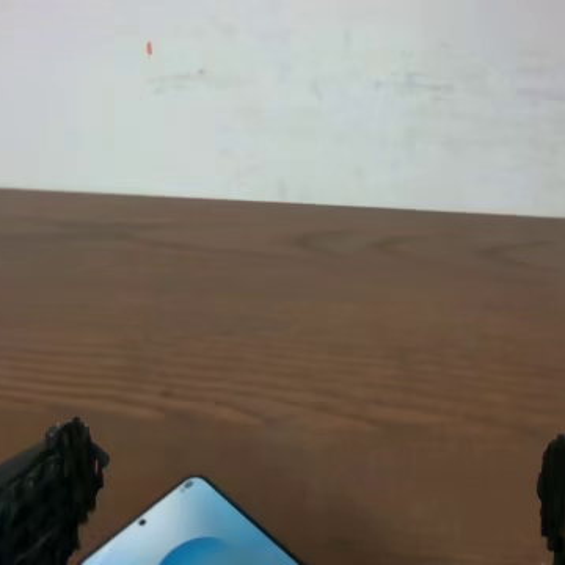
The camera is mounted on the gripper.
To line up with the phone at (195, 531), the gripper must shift left.
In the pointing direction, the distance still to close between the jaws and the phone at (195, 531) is 98 mm.
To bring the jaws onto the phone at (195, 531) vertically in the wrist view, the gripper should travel 146 mm down.
